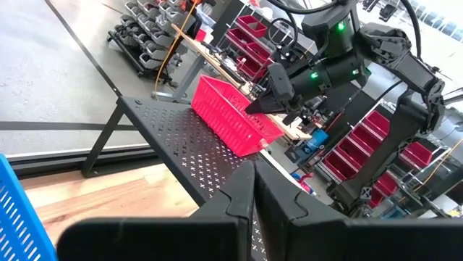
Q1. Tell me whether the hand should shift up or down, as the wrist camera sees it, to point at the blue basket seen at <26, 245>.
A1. Down

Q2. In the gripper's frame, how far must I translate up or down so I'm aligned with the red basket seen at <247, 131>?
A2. 63 millimetres down

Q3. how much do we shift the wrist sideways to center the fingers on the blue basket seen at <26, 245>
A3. 187 millimetres left

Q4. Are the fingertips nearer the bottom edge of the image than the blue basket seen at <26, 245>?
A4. No

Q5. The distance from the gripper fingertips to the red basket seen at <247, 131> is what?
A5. About 242 millimetres

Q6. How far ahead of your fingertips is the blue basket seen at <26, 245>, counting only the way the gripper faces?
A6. About 56 millimetres

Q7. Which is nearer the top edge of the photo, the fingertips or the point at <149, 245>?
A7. The fingertips

